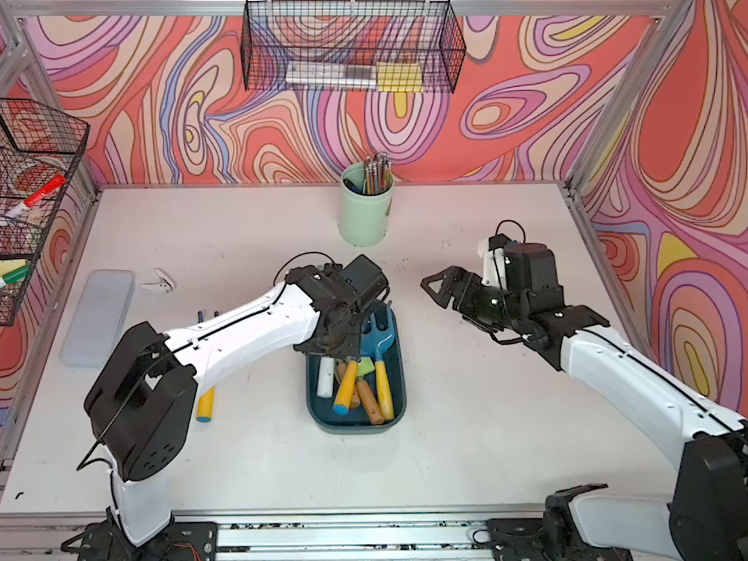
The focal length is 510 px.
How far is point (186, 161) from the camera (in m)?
1.219
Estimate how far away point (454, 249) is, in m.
1.118
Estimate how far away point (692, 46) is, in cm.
89.8
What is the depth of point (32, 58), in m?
0.977
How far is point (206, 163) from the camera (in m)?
1.218
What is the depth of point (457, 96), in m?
1.095
